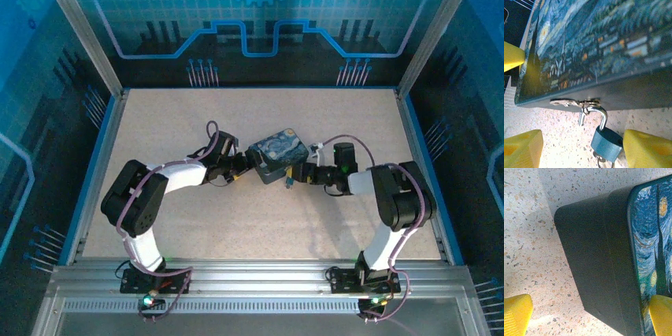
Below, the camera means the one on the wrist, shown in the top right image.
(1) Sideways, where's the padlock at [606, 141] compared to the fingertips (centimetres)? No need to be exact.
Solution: Right by 2 centimetres.
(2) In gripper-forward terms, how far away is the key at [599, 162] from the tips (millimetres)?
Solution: ~17 millimetres.
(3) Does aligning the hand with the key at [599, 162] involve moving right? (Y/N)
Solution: Y.
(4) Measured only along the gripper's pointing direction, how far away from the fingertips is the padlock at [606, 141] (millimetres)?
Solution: ~5 millimetres.
